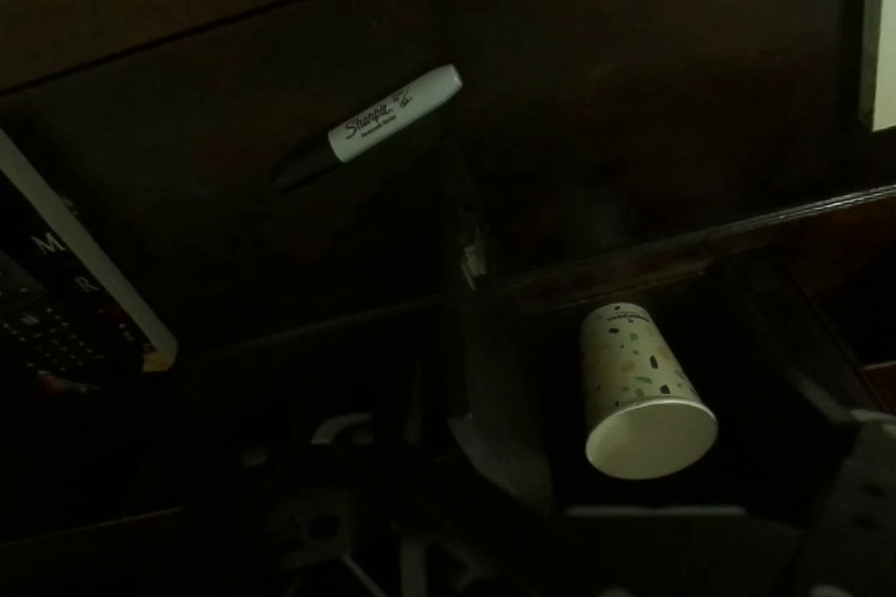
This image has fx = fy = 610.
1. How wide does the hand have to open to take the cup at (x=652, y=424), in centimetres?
7.2 cm
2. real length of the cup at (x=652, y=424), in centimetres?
12.5 cm
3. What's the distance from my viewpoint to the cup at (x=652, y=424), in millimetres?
396 mm
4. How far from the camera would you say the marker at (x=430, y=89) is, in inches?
13.9 in
